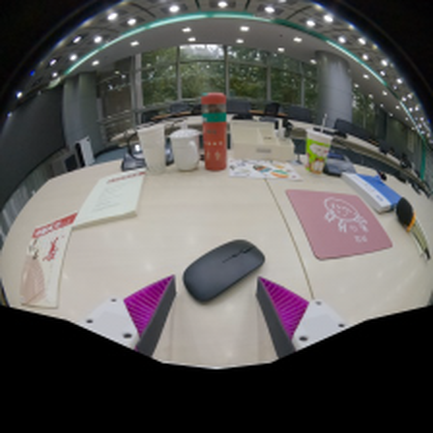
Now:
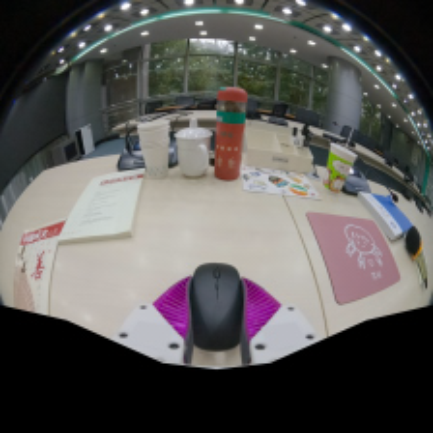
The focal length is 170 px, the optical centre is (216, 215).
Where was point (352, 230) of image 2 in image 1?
[332, 202]
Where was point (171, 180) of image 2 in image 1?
[168, 174]
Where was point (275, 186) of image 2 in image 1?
[258, 172]
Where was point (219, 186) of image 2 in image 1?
[209, 175]
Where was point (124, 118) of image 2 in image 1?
[121, 129]
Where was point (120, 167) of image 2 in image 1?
[124, 167]
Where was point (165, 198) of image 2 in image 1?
[163, 187]
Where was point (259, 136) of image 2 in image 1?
[244, 132]
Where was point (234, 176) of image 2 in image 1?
[222, 167]
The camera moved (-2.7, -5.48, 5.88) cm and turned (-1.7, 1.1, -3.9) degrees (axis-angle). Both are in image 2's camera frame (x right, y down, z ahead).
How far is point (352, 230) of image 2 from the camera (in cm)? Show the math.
In image 1: (332, 202)
Lens distortion: too large to triangulate
Depth ≈ 28.2 cm
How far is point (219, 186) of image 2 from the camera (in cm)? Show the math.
In image 1: (209, 175)
Lens distortion: small
Corrected for the turn = (209, 175) rotated by (1.7, -1.1, 3.9) degrees = (209, 169)
Disparity in y = 169 - 186 = -17 px
Pixels from centre = 169 - 215 = -46 px
Depth = (focal length · move down - pixels from centre · move ahead) / disparity = (170 · (-5.48) - (-46) · 5.88) / (-17) = (-931.6 - (-270.48)) / (-17) = -661.12 / (-17) = 38.9 cm
